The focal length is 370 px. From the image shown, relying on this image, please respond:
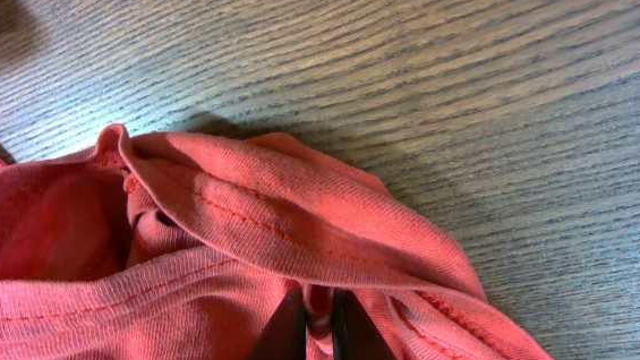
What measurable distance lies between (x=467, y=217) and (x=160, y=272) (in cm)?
8.8

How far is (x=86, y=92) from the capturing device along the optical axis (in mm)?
126

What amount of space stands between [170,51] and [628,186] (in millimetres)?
136

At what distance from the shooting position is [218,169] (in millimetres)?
98

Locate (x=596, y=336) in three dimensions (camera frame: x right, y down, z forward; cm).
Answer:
(7.6, 4.3, 10.0)

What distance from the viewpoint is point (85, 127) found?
0.422 feet

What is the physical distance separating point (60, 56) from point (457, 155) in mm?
135

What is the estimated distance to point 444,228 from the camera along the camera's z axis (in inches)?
4.13

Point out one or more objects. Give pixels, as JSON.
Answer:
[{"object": "shirt", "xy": [320, 307]}]

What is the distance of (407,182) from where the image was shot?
0.105 meters

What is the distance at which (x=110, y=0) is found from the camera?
0.119 meters

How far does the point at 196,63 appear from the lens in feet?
0.377

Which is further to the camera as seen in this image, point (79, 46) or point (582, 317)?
point (79, 46)

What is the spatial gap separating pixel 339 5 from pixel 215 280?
87 millimetres

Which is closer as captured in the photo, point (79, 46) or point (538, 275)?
point (538, 275)

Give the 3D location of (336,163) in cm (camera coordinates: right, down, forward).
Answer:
(0.5, -0.5, 10.5)

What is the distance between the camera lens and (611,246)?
0.095m
